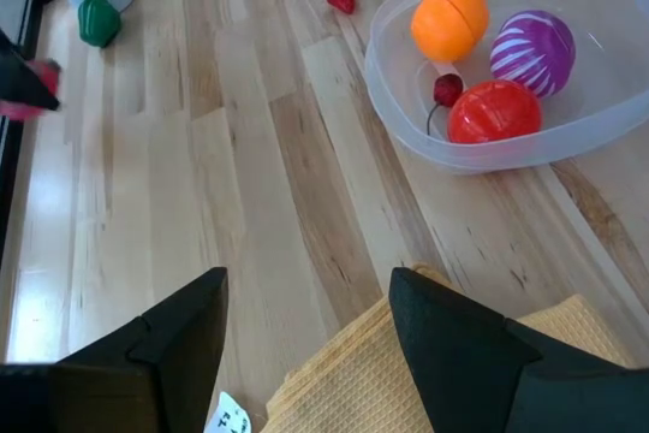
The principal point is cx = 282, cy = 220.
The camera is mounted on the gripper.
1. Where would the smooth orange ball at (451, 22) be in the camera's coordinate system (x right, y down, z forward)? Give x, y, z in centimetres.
(12.2, -14.2, 27.7)
